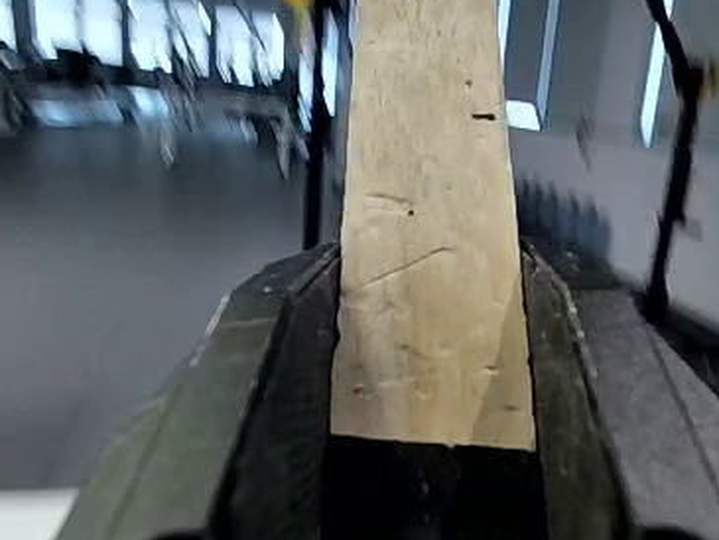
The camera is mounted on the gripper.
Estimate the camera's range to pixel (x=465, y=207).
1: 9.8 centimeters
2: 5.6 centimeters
1
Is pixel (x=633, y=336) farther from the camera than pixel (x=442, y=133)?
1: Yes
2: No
2
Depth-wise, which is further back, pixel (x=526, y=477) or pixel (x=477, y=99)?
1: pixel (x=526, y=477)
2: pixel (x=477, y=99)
2
